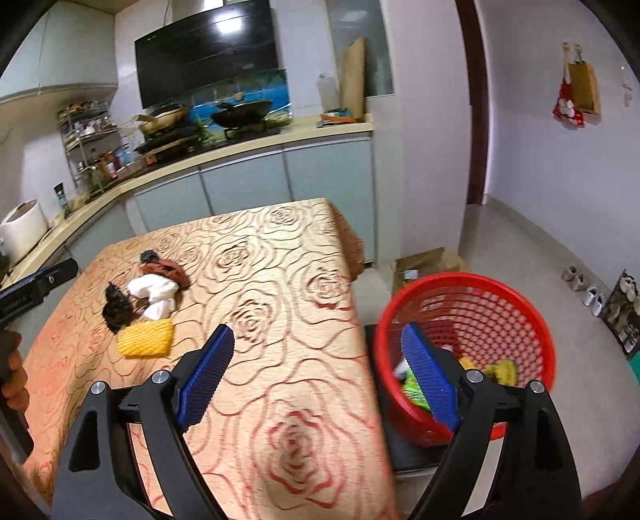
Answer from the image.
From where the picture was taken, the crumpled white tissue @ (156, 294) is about 26.0 centimeters away.
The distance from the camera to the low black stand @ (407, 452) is 25.4 centimeters.
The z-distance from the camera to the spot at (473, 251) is 136.2 centimeters.
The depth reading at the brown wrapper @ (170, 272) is 29.1 centimeters.
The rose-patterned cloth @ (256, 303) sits 27.6 centimeters from the camera.
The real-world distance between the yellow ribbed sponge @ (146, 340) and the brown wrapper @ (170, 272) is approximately 10.4 centimeters.
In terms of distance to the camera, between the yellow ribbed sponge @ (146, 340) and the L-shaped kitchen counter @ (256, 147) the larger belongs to the L-shaped kitchen counter.
